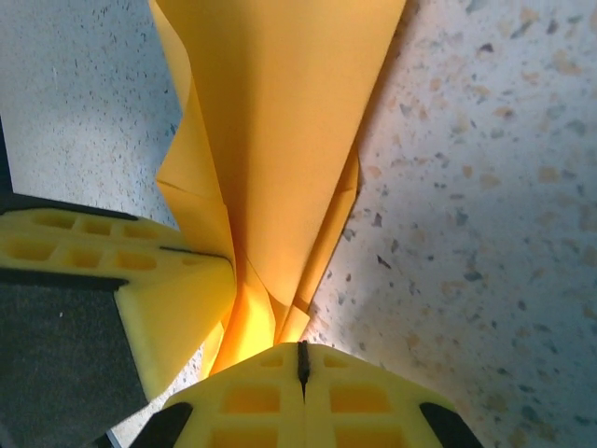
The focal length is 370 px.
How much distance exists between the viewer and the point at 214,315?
0.356ft

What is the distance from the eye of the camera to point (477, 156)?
6.9 cm

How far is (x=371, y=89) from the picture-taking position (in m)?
0.080

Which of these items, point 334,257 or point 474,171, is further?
point 334,257

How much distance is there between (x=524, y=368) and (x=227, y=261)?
0.262ft

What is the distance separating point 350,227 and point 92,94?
0.670 feet

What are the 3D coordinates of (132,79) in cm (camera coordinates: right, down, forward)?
(-8.1, -7.1, 17.5)

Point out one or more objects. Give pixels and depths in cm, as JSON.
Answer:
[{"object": "paper plane", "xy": [280, 121], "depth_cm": 9.5}]

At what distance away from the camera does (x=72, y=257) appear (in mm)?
91

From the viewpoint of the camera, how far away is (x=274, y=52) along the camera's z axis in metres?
0.092

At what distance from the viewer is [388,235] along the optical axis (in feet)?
0.282

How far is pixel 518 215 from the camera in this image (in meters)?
0.066

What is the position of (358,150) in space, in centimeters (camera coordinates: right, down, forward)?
(1.4, -1.9, 8.8)

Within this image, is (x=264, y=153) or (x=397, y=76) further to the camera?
(x=264, y=153)

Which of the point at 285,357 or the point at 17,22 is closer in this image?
the point at 285,357

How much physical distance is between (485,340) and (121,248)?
0.091m

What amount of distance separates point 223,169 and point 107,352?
5.9 centimetres

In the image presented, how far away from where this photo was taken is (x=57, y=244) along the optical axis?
9.2 cm
